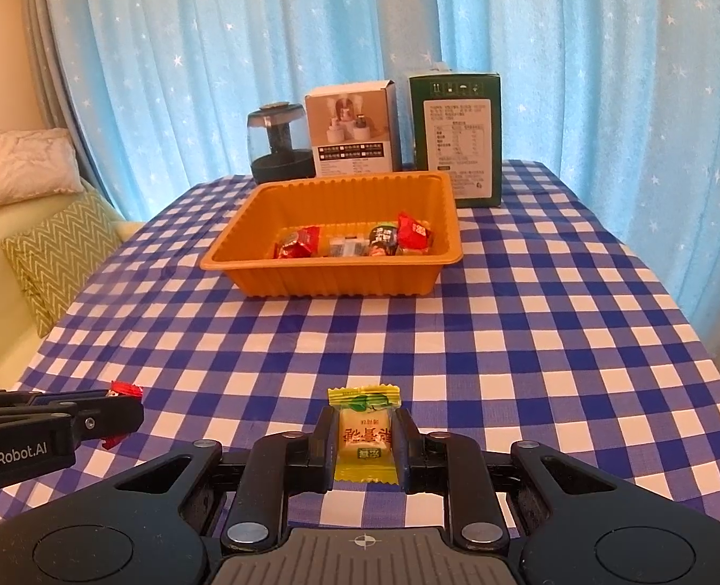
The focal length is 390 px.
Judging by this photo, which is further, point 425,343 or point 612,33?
point 612,33

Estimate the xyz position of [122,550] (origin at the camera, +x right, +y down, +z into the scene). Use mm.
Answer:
(-37, 39, 44)

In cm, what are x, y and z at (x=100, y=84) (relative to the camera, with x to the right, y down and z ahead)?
(-93.9, -77.9, 107.8)

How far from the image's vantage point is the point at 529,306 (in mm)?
386

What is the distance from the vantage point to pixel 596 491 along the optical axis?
0.064m

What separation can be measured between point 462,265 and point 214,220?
0.438m

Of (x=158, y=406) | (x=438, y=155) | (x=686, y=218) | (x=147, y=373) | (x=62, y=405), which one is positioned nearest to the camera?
(x=62, y=405)

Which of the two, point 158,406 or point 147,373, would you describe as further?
point 147,373

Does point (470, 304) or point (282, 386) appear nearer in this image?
point (282, 386)

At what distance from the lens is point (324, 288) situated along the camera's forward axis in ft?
1.414

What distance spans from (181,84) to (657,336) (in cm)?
124.4

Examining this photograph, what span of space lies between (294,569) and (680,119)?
961 millimetres

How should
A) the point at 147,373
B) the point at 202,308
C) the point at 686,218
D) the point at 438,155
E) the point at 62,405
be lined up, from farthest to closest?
the point at 686,218
the point at 438,155
the point at 202,308
the point at 147,373
the point at 62,405

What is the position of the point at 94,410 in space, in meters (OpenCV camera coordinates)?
(-0.112, 0.047, 0.136)

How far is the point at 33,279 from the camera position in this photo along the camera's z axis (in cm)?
98.6

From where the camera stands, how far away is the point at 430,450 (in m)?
0.092

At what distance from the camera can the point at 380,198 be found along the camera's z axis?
543 mm

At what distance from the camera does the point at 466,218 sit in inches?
21.91

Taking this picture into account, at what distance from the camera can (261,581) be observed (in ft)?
0.141

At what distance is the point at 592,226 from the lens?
1.628 ft

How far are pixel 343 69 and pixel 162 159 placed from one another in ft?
2.418

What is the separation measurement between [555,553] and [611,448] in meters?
0.261

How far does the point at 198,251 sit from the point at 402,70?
529mm
